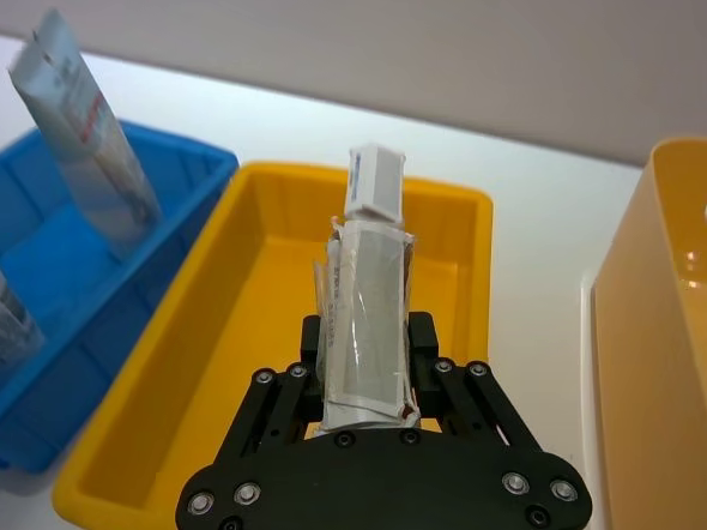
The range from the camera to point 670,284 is 21.5 cm.
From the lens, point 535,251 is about 38.2 cm away.
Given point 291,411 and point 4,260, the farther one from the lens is point 4,260.
